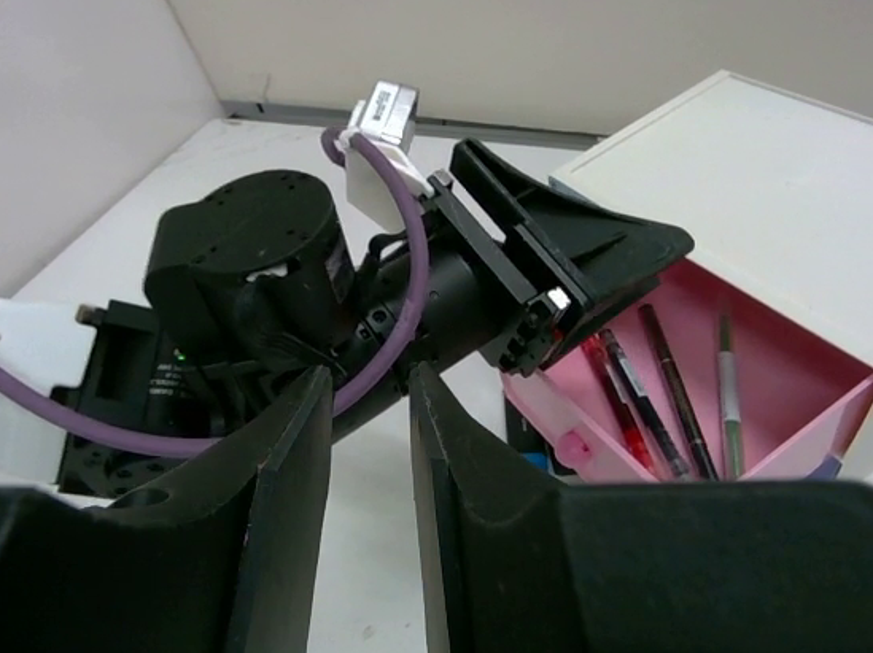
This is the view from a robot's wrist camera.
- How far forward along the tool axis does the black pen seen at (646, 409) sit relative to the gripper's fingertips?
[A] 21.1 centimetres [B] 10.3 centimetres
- B
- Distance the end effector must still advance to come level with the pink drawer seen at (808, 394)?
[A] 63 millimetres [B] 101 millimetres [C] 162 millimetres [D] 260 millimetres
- B
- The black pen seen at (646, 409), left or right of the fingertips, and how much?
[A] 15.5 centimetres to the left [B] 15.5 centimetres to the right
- B
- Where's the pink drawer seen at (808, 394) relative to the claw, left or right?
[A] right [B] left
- A
